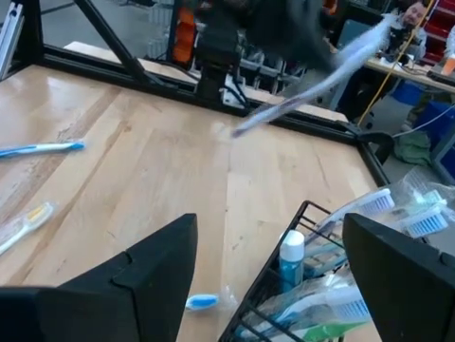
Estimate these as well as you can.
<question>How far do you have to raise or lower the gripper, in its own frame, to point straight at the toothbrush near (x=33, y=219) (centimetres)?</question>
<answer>down 10.7 cm</answer>
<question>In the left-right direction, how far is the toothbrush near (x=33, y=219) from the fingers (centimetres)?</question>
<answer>left 23.3 cm</answer>
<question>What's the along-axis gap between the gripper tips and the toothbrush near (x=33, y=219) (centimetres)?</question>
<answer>19.1 cm</answer>
